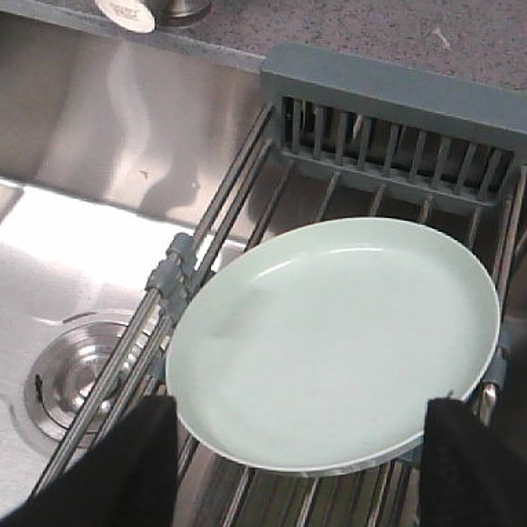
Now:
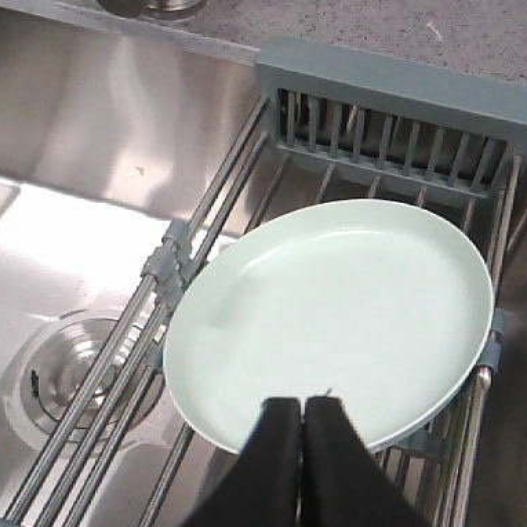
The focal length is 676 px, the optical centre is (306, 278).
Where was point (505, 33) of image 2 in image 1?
[513, 40]
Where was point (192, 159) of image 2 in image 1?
[196, 163]
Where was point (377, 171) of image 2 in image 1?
[382, 179]
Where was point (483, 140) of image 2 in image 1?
[490, 149]
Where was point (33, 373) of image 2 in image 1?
[37, 377]
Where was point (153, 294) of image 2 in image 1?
[158, 307]
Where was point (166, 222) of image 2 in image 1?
[169, 228]
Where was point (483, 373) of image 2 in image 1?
[489, 389]
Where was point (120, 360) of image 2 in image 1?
[128, 367]
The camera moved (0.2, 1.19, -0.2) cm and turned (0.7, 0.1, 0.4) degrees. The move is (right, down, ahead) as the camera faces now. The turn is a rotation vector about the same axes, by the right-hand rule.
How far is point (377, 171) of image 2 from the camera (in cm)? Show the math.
Same point in image 1: (382, 179)
Lens distortion: small
With the camera's turn undone = (382, 179) rotated by (-0.7, -0.1, -0.4) degrees = (380, 187)
Shift in y = 187 − 171 = 16 px
Pixels from centre = 187 − 278 = -91 px
Depth = (focal length × move down − pixels from centre × move ahead) / shift = (676 × 1.19 − (-91) × (-0.2)) / 16 = (804.44 − 18.2) / 16 = 786.24 / 16 = 49.1 cm
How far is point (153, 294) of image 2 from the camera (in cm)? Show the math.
Same point in image 1: (158, 307)
Lens distortion: small
With the camera's turn undone = (158, 307) rotated by (-0.7, -0.1, -0.4) degrees = (157, 316)
Shift in y = 316 − 294 = 22 px
Pixels from centre = 316 − 278 = 38 px
Depth = (focal length × move down − pixels from centre × move ahead) / shift = (676 × 1.19 − 38 × (-0.2)) / 22 = (804.44 − (-7.6)) / 22 = 812.04 / 22 = 36.9 cm
